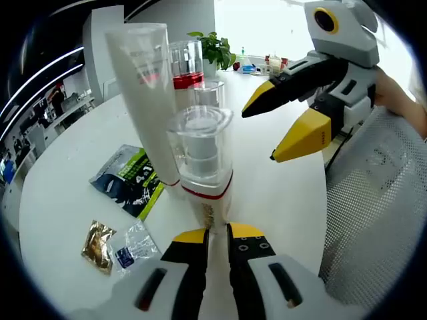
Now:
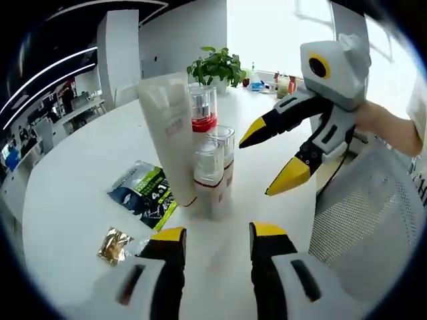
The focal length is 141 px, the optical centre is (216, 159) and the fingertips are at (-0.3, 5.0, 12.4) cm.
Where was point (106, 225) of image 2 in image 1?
[90, 220]
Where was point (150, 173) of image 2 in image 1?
[135, 155]
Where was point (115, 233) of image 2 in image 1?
[98, 226]
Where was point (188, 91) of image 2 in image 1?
[166, 40]
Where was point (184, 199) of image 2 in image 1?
[169, 175]
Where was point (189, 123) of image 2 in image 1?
[168, 74]
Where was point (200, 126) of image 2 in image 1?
[183, 80]
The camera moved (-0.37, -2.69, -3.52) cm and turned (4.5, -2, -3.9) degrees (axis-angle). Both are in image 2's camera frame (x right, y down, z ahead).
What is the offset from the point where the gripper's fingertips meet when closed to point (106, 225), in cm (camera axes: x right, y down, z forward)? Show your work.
Match in image 1: (90, 220)
Lens distortion: too large to triangulate
Depth ≈ 16.9 cm
Right of the camera ≈ -19.1 cm
Down from the camera ≈ 11.6 cm
Offset = (right, down, depth) - fingertips = (-19.1, 11.6, 16.9) - (-0.3, 5.0, 12.4) = (-18.8, 6.6, 4.5) cm
Is that point where the fingertips would close? no
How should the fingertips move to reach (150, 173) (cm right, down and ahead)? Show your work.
Match in image 1: (135, 155)
Lens distortion: too large to triangulate
Depth ≈ 27.3 cm
Right of the camera ≈ -13.9 cm
Down from the camera ≈ 2.8 cm
Offset = (right, down, depth) - fingertips = (-13.9, 2.8, 27.3) - (-0.3, 5.0, 12.4) = (-13.6, -2.2, 14.9) cm
Is that point where the fingertips would close? no
